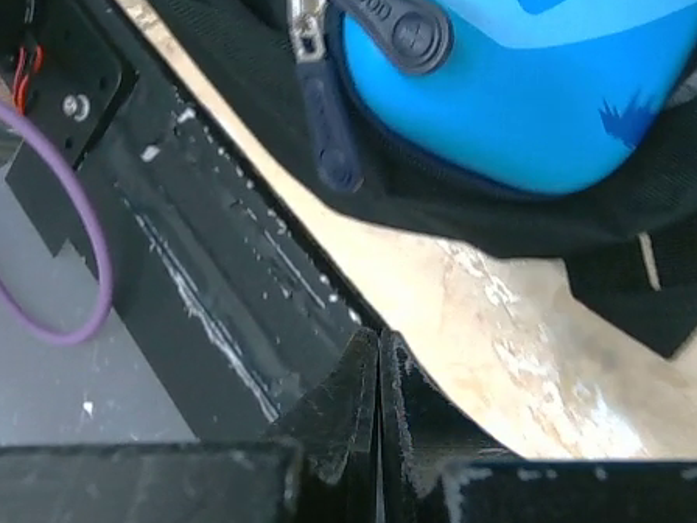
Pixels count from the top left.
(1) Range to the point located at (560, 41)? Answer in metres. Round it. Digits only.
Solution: 0.13
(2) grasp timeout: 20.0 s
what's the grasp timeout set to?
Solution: 20.0 s
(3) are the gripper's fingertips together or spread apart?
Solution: They're together, with the tips meeting near the bottom middle of the view.
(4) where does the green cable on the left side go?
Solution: No green cable there, the one on the left is purple.
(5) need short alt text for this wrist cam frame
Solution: A robot gripper points down at a worn surface beside a black fabric item with a bright blue part and zip pulls.
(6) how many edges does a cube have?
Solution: 12 edges
